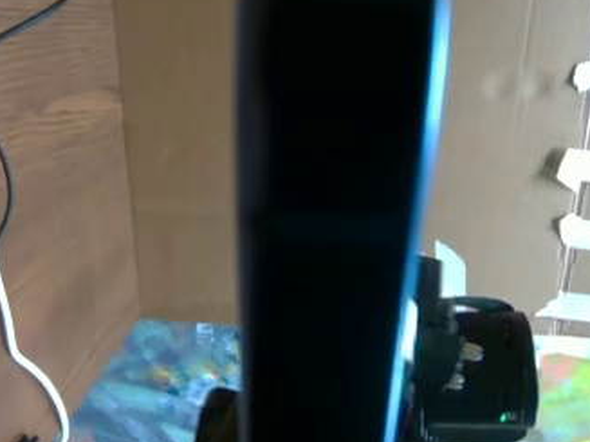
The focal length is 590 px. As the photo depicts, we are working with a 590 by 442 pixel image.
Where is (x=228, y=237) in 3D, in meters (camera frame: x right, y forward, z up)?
(-0.118, 1.033, -0.028)

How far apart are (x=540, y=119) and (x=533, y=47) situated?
11.1 cm

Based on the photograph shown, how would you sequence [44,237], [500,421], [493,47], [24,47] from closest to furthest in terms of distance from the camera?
1. [500,421]
2. [24,47]
3. [44,237]
4. [493,47]

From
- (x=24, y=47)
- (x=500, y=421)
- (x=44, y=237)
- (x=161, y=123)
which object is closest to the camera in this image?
(x=500, y=421)

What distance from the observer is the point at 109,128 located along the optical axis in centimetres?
91.3

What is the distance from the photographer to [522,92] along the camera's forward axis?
90.0 centimetres

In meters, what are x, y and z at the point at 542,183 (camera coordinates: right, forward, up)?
(0.396, 0.946, 0.061)

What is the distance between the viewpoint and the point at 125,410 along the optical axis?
1.178 meters

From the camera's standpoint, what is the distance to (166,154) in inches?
38.87

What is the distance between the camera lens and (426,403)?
0.905 feet

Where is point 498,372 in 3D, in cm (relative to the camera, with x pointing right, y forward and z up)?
(9.3, 27.0, -6.9)

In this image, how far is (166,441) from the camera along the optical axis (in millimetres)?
1197

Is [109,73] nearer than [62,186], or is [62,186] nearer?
[62,186]

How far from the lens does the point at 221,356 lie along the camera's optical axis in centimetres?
111.6

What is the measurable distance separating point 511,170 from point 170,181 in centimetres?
56.3

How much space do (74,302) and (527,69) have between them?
0.746 meters

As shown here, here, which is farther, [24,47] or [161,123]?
[161,123]

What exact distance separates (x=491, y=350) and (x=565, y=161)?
0.754 meters

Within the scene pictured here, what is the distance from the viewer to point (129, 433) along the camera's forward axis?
1.199 meters

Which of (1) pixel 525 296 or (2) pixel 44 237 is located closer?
(2) pixel 44 237

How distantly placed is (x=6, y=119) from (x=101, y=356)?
42.5 centimetres

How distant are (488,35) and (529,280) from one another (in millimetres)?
416

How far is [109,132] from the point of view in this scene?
2.999ft
